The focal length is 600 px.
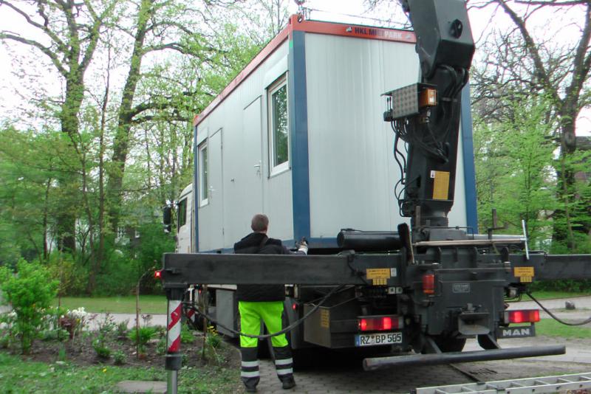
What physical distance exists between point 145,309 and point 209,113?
8.04m

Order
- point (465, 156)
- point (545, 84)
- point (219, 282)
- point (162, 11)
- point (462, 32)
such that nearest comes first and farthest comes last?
1. point (219, 282)
2. point (462, 32)
3. point (465, 156)
4. point (545, 84)
5. point (162, 11)

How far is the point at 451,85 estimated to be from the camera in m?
5.88

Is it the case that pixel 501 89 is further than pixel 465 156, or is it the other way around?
pixel 501 89

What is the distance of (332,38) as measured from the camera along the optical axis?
652cm

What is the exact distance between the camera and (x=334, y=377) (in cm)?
688

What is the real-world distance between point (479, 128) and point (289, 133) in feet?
56.9

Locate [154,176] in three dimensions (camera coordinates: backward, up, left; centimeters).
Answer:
(-2873, 97, 674)

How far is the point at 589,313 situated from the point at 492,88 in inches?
468

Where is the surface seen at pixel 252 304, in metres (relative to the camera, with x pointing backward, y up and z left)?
(-6.24, -1.11, 0.45)

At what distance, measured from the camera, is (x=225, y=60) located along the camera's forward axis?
26.4 m

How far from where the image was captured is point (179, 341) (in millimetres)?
4684

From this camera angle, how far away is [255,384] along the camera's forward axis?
605 cm

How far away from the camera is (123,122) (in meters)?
22.4

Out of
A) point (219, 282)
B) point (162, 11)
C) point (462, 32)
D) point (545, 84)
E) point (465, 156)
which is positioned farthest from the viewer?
point (162, 11)

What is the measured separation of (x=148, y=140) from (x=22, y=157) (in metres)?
6.05

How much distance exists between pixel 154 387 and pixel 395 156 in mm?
3343

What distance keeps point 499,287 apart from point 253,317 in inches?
97.1

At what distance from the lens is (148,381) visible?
20.4 feet

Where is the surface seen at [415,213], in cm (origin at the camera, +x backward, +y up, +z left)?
(-595, -16, -118)

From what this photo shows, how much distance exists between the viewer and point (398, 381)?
661cm

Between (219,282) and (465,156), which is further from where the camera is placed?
(465,156)

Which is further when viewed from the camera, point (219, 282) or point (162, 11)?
point (162, 11)
